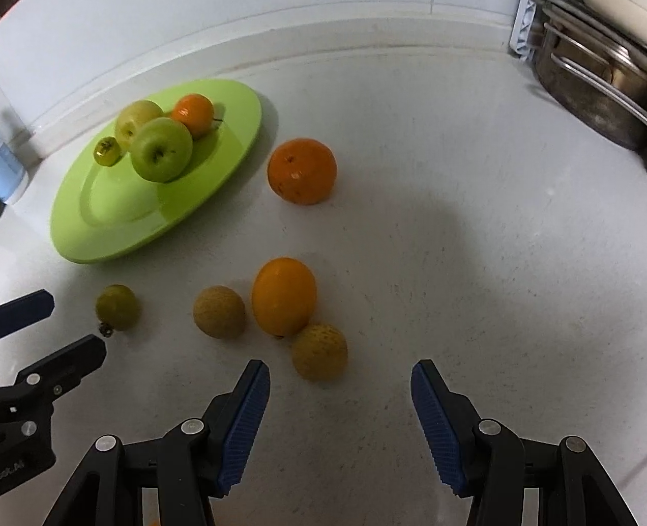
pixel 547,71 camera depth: 24.9 centimetres.
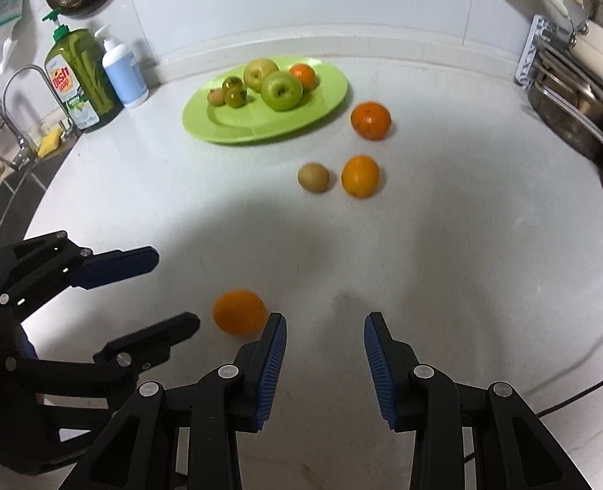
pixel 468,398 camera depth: 6.3 centimetres.
